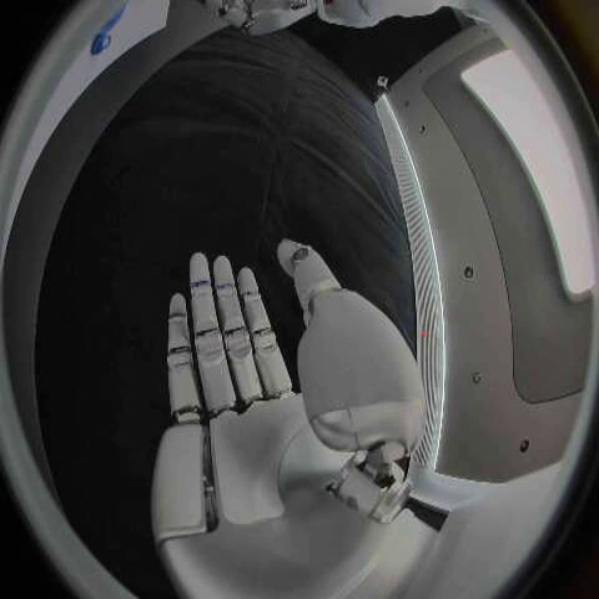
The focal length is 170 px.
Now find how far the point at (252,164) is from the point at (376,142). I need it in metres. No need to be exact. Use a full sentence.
distance from the point at (376,142) to the point at (252,164) is roughly 1.9 m
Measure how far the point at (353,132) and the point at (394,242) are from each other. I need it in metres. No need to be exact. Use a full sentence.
The distance from the point at (353,132) to the point at (394,242) is 1.0 m.
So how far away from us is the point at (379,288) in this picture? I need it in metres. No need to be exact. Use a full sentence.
Measured from the camera, the point at (379,288) is 1.0 m away.
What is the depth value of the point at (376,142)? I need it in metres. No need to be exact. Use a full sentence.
From the lens, the point at (376,142) is about 1.6 m away.
